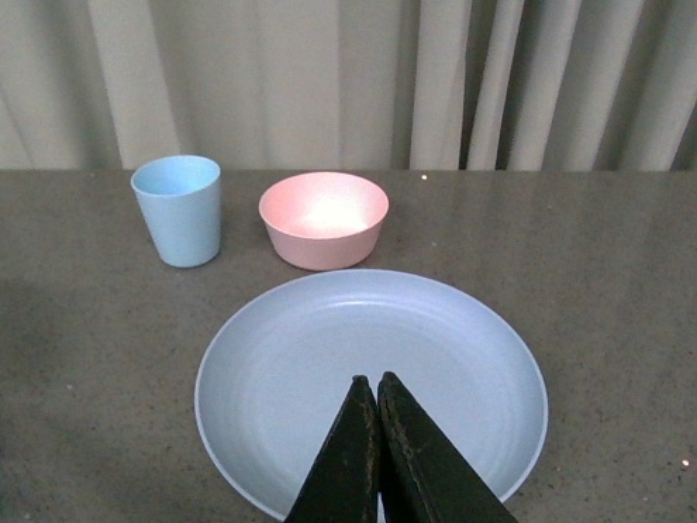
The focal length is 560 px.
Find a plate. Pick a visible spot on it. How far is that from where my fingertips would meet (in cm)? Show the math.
Where the fingertips would meet: at (372, 389), depth ≈ 10.0 cm
Plate: at (282, 361), depth ≈ 40.7 cm
Forward = object depth - fingertip depth = 40.7 - 10.0 = 30.7 cm
Right of the fingertips ≈ -4.1 cm
Down from the fingertips ≈ 4.9 cm
Straight-line distance = √(forward² + right² + down²) = √(30.7² + (-4.1)² + 4.9²) = 31.4 cm
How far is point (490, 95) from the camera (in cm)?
61.8
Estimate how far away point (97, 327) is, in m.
0.452
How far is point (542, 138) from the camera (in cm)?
64.7
